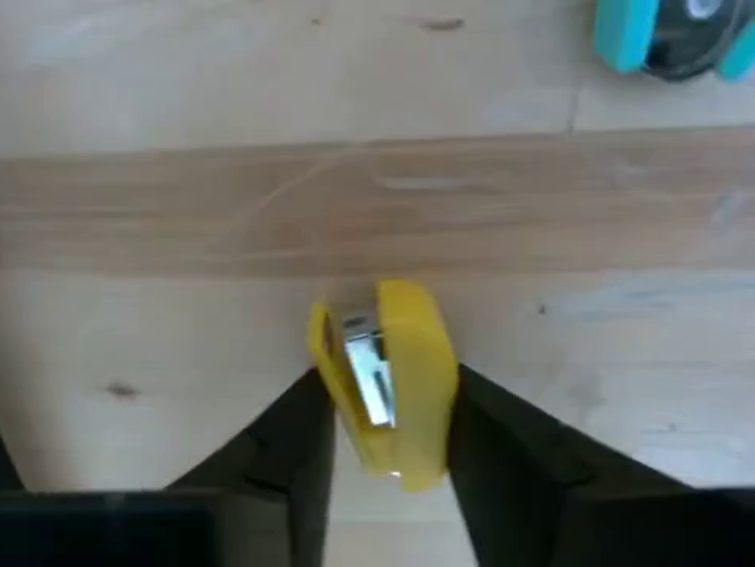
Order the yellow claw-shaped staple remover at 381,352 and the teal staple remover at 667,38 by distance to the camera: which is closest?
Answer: That's the teal staple remover.
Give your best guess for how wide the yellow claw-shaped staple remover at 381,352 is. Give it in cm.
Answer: It measures about 2.2 cm.
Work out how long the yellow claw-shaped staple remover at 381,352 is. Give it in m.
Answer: Estimated 0.034 m.
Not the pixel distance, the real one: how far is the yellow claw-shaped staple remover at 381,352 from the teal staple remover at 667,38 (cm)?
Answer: approx 6.1 cm
